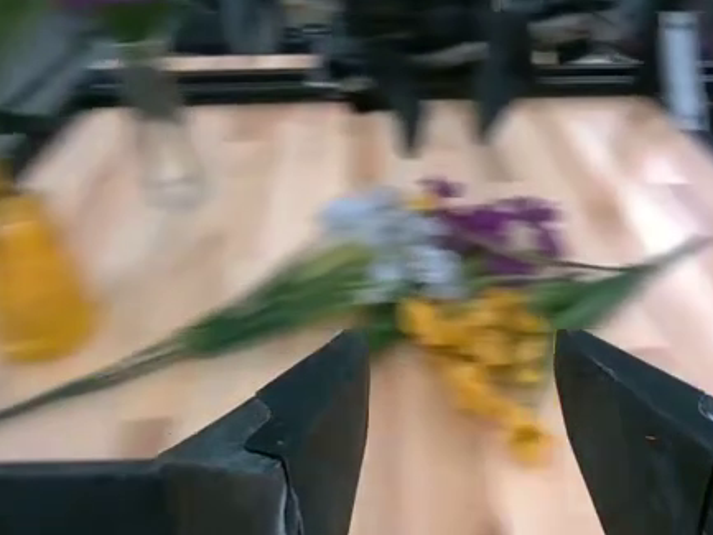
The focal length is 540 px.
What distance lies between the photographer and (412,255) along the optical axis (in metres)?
0.362

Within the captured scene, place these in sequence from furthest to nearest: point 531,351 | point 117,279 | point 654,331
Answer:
point 117,279 → point 654,331 → point 531,351

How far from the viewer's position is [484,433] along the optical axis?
303 mm

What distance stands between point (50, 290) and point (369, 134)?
37.9 centimetres

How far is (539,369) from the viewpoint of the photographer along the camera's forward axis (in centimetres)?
31.5

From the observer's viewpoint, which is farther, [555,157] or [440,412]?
[555,157]

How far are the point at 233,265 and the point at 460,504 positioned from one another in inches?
10.06

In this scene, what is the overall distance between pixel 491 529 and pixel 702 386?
0.565ft

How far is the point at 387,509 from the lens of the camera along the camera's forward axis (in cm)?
27.3

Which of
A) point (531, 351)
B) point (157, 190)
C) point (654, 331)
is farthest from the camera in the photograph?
point (157, 190)

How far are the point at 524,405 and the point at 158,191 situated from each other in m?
0.394

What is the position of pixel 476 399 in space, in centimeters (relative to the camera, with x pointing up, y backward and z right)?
(-7.7, -30.6, 7.1)

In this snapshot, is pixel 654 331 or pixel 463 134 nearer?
pixel 654 331

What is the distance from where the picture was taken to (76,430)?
323 mm

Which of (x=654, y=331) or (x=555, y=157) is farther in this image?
(x=555, y=157)

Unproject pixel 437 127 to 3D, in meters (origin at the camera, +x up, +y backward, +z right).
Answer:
(0.168, -0.631, 0.098)

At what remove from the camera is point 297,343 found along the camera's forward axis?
0.366 metres

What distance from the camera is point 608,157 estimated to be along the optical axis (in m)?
0.561

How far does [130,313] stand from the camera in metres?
0.399

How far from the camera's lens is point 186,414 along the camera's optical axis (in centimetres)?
32.8

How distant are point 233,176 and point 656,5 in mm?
548

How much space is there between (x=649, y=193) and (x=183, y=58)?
697 mm

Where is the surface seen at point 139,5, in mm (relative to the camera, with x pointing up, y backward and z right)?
(196, -412, -161)
